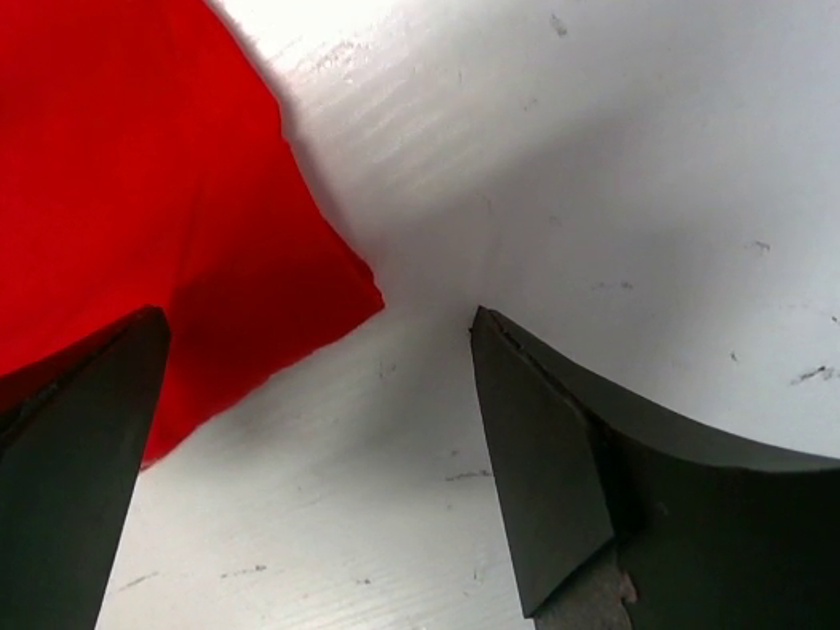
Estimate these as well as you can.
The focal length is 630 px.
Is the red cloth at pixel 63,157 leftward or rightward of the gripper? left
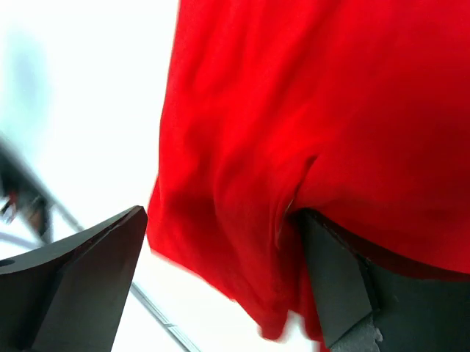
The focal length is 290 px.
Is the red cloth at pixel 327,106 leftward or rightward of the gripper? right
